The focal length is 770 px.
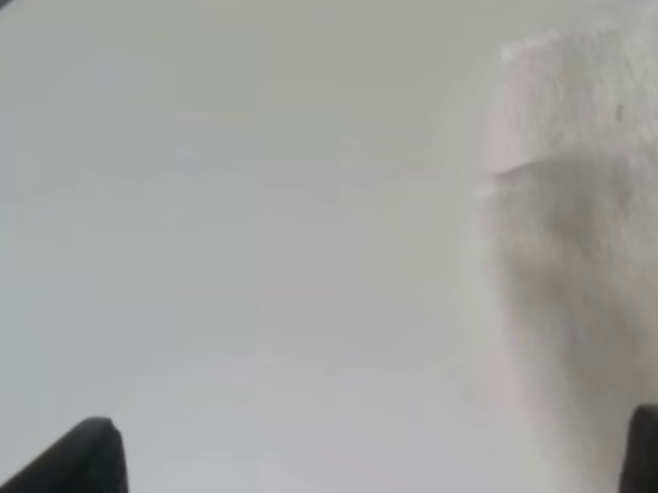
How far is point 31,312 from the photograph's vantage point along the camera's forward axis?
1.041 ft

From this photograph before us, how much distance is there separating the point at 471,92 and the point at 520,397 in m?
0.099

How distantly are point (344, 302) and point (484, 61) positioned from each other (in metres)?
0.091

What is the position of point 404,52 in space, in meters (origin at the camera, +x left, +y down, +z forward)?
(-0.026, -0.067, 0.266)

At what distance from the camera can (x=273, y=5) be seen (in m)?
0.300

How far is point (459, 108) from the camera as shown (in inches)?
9.92

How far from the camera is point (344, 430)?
0.794ft

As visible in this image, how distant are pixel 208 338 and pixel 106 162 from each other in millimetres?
94

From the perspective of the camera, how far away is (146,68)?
323mm

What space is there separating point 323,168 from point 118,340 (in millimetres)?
102

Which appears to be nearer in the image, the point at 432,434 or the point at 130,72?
the point at 432,434

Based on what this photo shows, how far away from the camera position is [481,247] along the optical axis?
9.35 inches

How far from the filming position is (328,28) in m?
0.285

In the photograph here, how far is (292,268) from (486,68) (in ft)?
0.305

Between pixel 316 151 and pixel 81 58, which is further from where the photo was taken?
pixel 81 58

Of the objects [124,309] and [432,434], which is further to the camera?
[124,309]

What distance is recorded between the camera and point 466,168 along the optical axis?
246 millimetres

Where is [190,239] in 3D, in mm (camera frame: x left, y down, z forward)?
(52, -3, 290)

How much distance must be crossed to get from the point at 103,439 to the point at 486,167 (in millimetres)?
165

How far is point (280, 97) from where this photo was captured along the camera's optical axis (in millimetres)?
287

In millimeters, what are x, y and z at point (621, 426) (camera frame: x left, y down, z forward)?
(-79, 49, 207)
